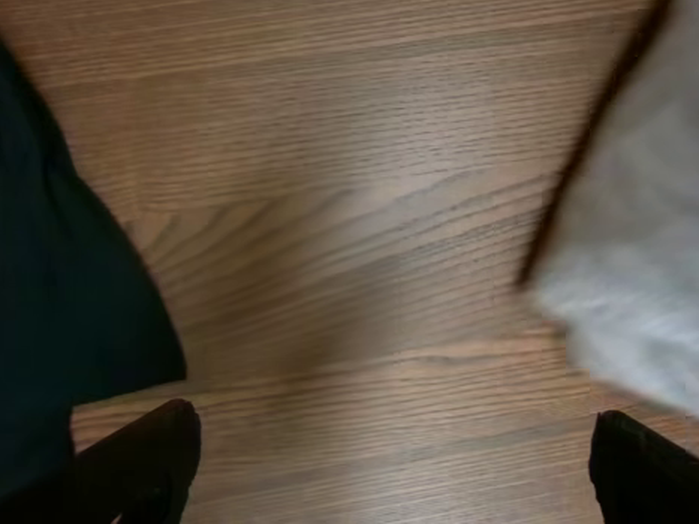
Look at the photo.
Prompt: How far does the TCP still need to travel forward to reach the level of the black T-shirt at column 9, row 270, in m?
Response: approx. 0.192 m

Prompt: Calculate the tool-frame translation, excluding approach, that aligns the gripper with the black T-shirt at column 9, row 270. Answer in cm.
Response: left by 24.1 cm and down by 6.7 cm

